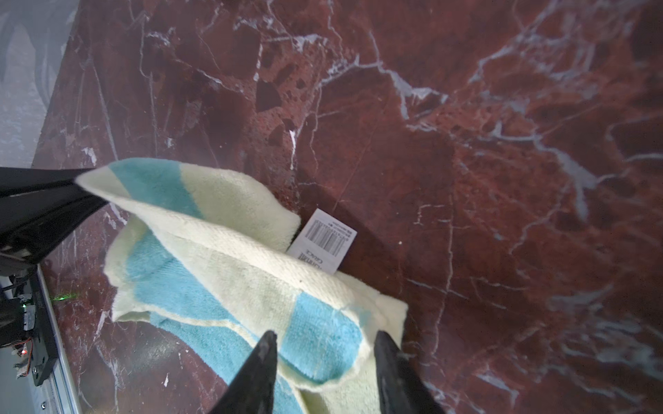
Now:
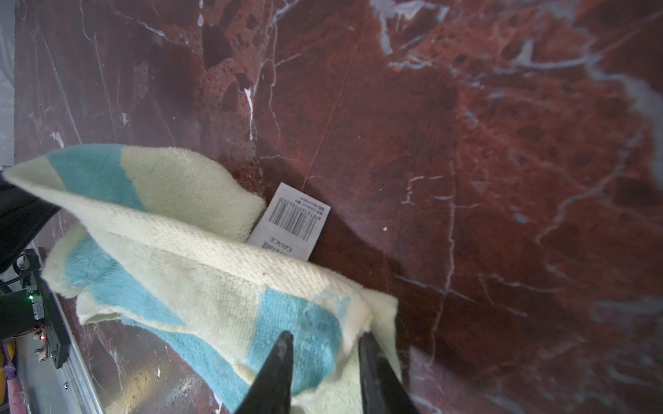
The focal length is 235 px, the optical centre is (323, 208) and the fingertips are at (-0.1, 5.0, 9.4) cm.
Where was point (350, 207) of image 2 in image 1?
[372, 225]
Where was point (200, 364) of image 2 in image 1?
[223, 364]
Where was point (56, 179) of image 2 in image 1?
[120, 187]
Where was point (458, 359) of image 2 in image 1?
[456, 345]
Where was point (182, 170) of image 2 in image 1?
[238, 188]
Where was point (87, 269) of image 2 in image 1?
[147, 266]
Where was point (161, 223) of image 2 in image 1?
[222, 232]
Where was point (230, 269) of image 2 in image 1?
[274, 272]
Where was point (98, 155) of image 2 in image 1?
[156, 168]
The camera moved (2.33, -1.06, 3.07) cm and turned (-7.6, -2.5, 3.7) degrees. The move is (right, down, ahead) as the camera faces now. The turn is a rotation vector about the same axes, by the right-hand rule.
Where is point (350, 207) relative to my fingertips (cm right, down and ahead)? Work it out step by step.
Same point in image 1: (372, 225)
Lens distortion: small
Corrected for the turn = (372, 225) rotated by (7.6, 2.5, -3.7) degrees = (383, 190)
Disparity in x = 383 − 350 = 33 px
Pixels from centre = 383 − 323 = 60 px
Depth = (focal length × move right − pixels from centre × move ahead) ÷ disparity = (235 × 2.33 − 60 × 3.07) ÷ 33 = (547.55 − 184.2) ÷ 33 = 363.35 ÷ 33 = 11.0 cm
Right of the camera = (x − centre x) × depth ÷ focal length = (350 − 323) × 11.0 ÷ 235 = 1.3 cm
Down from the camera = (y − centre y) × depth ÷ focal length = (207 − 208) × 11.0 ÷ 235 = 0.0 cm
Offset = (right, down, depth) − fingertips = (1.3, 0.0, 11.0) − (-0.1, 5.0, 9.4) = (1.4, -5.0, 1.6) cm
Between the fingers? no
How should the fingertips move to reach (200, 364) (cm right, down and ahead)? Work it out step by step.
Same point in image 1: (223, 364)
Lens distortion: small
Corrected for the turn = (223, 364) rotated by (7.6, 2.5, -3.7) degrees = (250, 326)
Disparity in x = 250 − 200 = 50 px
Pixels from centre = 250 − 323 = -73 px
Depth = (focal length × move right − pixels from centre × move ahead) ÷ disparity = (235 × 2.33 − (-73) × 3.07) ÷ 50 = (547.55 − (-224.11)) ÷ 50 = 771.66 ÷ 50 = 15.4 cm
Right of the camera ≈ -8.0 cm
Down from the camera ≈ 9.6 cm
Offset = (right, down, depth) − fingertips = (-8.0, 9.6, 15.4) − (-0.1, 5.0, 9.4) = (-7.9, 4.6, 6.0) cm
Between the fingers? no
